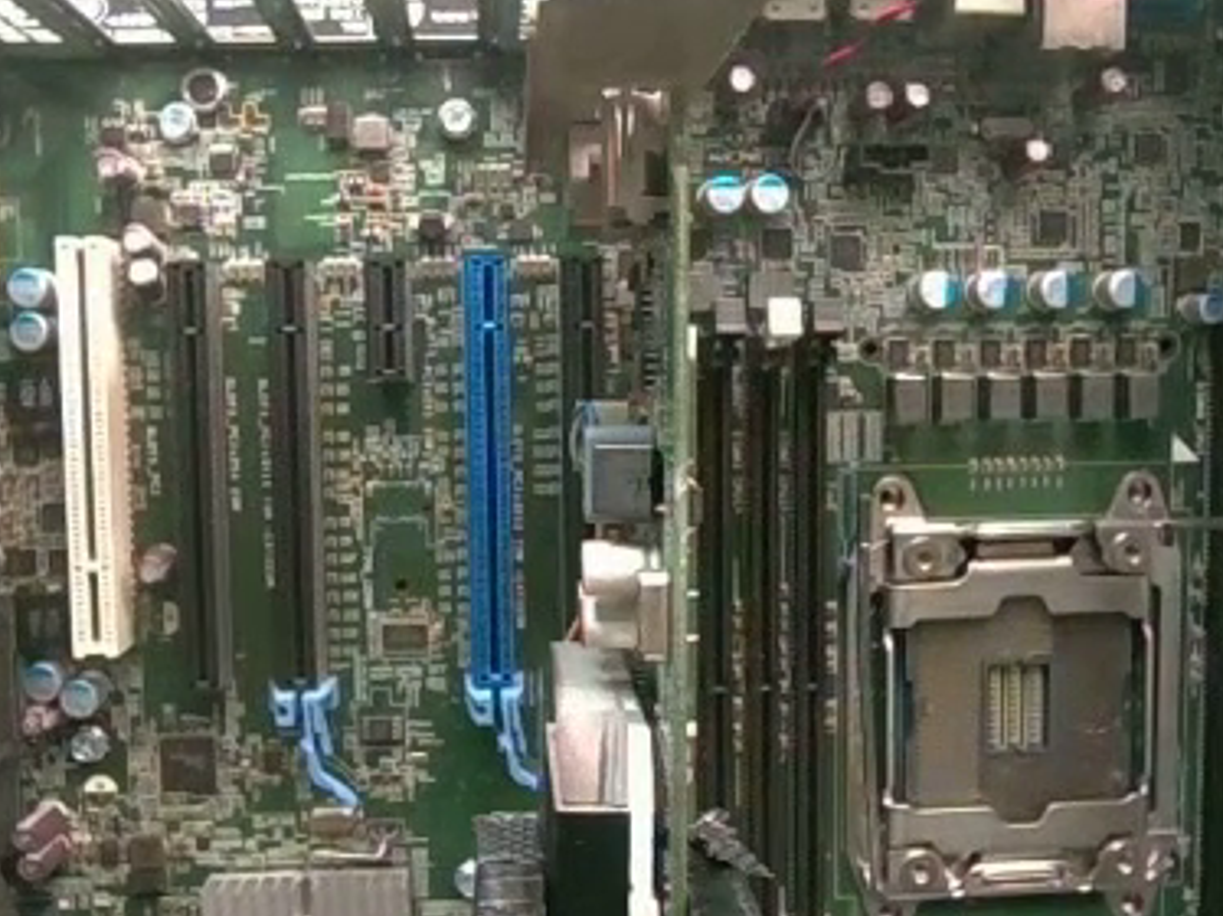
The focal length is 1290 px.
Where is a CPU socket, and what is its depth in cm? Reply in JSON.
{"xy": [1018, 701], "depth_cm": 28.5}
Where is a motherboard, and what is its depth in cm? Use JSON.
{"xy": [390, 610], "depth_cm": 27.9}
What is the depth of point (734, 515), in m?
0.278
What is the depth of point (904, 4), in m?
0.254
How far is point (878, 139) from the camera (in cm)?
27.5
